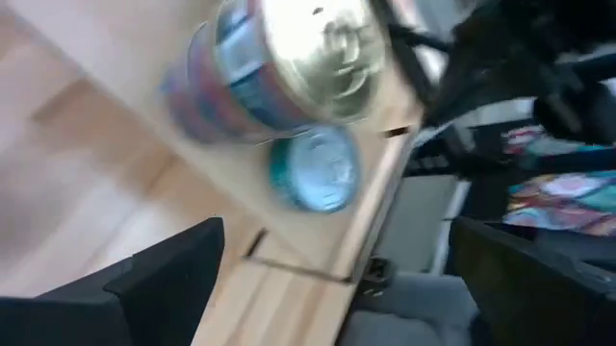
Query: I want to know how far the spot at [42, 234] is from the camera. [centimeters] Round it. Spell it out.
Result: Twenty-seven centimetres.
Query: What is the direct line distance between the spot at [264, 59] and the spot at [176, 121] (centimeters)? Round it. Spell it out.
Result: Ten centimetres.
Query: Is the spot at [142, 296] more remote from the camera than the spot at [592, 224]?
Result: Nope.
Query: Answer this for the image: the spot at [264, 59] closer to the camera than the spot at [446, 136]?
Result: Yep.
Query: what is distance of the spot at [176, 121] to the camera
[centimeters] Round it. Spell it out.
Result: Twenty-one centimetres.
